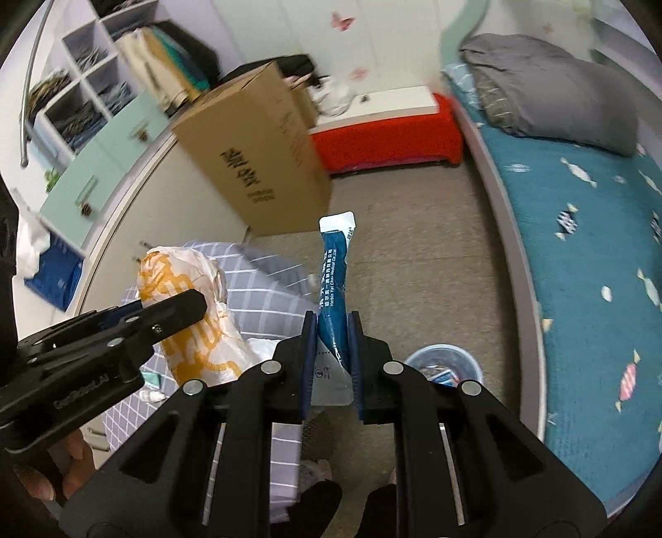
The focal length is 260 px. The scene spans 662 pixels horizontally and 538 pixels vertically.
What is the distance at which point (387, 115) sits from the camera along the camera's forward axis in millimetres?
1125

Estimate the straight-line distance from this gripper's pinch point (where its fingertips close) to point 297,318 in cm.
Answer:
20.6

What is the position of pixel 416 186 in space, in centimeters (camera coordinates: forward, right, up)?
(130.7, 45.3, 37.5)

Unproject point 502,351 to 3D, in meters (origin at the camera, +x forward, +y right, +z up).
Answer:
(0.745, 0.633, -0.362)

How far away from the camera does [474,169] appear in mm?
1236

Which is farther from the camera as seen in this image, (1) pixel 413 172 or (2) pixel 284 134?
(1) pixel 413 172

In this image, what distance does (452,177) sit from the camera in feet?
4.134

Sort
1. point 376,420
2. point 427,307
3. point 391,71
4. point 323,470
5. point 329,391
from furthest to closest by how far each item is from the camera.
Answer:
point 391,71 > point 427,307 > point 323,470 > point 329,391 > point 376,420

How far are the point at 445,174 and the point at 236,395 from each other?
57.77 inches

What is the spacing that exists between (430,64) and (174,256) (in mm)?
1564

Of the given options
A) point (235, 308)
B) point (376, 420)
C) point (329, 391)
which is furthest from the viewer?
point (235, 308)

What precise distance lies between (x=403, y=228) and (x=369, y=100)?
2.444 feet

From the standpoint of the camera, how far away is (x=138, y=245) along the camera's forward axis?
761mm

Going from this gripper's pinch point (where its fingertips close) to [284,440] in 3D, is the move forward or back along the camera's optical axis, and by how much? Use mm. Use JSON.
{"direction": "forward", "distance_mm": 105}

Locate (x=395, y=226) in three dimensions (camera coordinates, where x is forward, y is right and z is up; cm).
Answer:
(121.3, 30.4, 13.9)

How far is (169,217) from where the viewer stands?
0.909 meters

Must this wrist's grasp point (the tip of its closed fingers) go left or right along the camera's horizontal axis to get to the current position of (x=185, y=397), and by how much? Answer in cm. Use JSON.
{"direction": "left", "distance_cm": 4.6}

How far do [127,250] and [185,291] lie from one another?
2.935ft

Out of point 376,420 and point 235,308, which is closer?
point 376,420

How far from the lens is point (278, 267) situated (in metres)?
0.560

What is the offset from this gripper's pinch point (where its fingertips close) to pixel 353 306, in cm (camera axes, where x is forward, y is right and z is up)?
(93.0, 8.8, -18.3)

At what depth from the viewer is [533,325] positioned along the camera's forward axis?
46.0 centimetres

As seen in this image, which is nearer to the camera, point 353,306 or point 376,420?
point 376,420

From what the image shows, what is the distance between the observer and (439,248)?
107.3 centimetres

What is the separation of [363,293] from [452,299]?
379 millimetres

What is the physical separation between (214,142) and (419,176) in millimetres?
1074

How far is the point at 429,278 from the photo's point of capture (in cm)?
101.5
